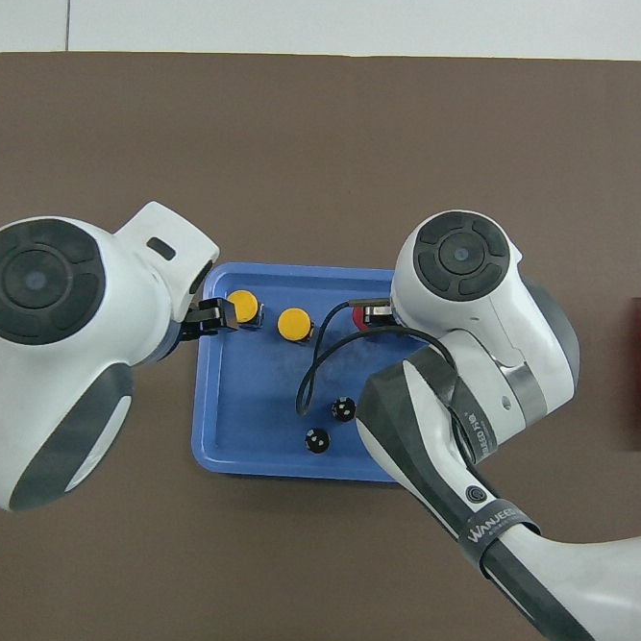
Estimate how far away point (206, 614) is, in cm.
81.5
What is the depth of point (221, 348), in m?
0.849
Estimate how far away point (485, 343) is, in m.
0.485
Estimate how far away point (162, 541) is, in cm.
83.1
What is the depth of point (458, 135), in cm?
88.7
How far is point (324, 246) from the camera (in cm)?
87.6
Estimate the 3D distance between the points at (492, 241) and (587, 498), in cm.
50.5
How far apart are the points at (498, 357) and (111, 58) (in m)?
0.710
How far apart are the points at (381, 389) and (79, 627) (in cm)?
57.4
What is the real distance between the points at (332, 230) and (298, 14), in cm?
30.9
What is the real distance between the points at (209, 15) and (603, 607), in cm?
86.8
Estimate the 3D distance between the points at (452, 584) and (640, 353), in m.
0.380
